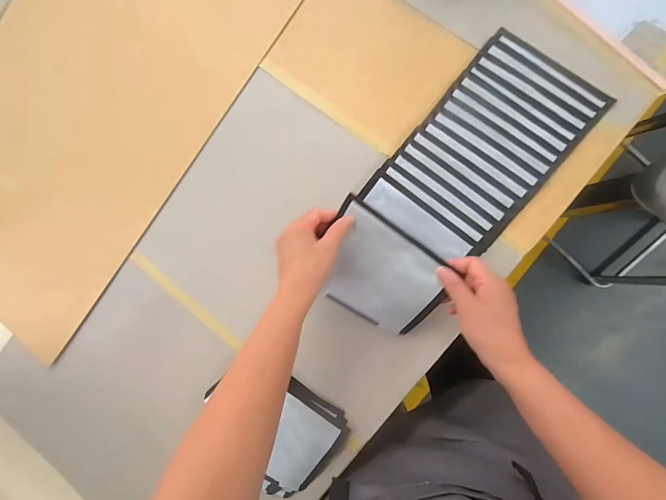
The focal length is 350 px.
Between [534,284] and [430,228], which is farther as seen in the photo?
[534,284]

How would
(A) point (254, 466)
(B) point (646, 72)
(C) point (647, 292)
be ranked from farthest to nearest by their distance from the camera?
(C) point (647, 292) > (B) point (646, 72) > (A) point (254, 466)

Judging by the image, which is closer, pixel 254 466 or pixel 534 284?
pixel 254 466

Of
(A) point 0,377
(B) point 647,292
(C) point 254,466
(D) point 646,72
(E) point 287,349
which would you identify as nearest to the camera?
(C) point 254,466

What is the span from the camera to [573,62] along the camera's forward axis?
0.45 metres

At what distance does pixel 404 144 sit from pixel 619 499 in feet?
1.36

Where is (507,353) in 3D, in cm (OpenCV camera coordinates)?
(17.4, 10.3, 35.2)

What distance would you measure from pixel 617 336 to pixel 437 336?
1.09 metres

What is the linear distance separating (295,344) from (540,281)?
42.01 inches

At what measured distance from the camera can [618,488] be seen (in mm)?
277

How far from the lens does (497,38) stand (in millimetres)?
459

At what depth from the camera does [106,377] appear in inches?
21.61

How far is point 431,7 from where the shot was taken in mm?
477

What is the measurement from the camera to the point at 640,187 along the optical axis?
66.1cm

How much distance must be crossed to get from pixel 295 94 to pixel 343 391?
1.410 ft

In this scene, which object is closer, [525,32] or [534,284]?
[525,32]

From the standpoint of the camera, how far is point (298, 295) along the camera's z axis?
0.36m

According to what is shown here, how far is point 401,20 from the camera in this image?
0.48 metres

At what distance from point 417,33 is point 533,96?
0.18 metres

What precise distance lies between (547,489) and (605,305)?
0.91 m

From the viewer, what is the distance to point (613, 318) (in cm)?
110.7

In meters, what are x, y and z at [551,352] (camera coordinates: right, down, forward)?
(0.765, 0.358, 1.230)

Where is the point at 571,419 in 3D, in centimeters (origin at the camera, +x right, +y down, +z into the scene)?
(21.0, 14.9, 31.0)
